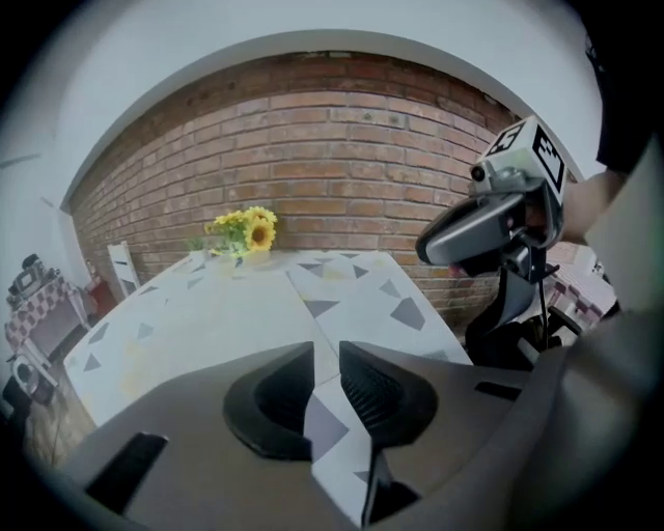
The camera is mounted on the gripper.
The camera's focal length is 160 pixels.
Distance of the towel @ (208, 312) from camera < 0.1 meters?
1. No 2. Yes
1.
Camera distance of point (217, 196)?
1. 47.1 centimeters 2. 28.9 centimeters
1.
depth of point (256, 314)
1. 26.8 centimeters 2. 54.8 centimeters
1.
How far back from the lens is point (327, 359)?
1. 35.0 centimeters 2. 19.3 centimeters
2.
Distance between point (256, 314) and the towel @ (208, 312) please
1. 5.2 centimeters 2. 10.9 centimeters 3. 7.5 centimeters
2.
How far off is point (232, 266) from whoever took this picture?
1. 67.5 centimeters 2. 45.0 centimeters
2.
